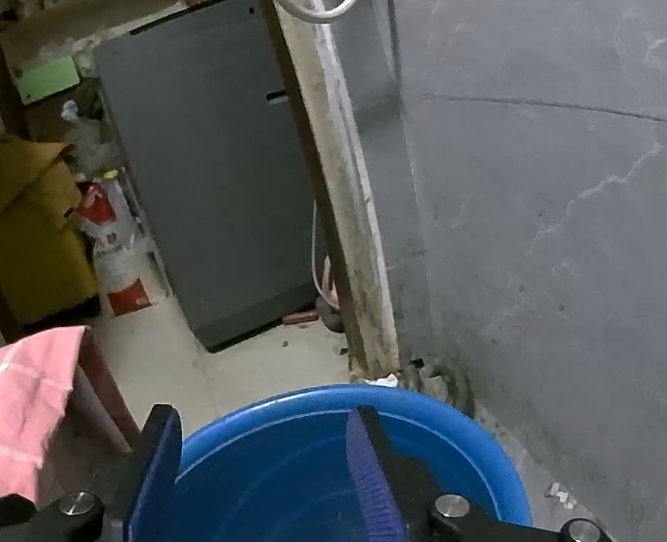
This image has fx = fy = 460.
What's the depth of point (336, 456) in this frame (centimetres)? Digits only. 35.7
Which is the closer of the two, the grey appliance at (210, 172) or the blue plastic basin at (472, 457)? blue plastic basin
Which one is less deep in the scene, point (18, 540) or point (329, 324)? point (18, 540)
Depth estimate for point (124, 57), please. Use centimetres. Digits only. 87.4
camera to point (130, 133) distance pls
Use centimetres. Digits only. 93.2
Depth check: which is nearer the camera, point (213, 214) or point (393, 61)? point (393, 61)
What's the straight distance from point (124, 57) over to the blue plastic basin at (472, 457) (centimetres)? Digits only. 101.1
Please determine how far apart the grey appliance at (210, 172) and point (130, 133) are. Use centimetres. Digits only. 21.1
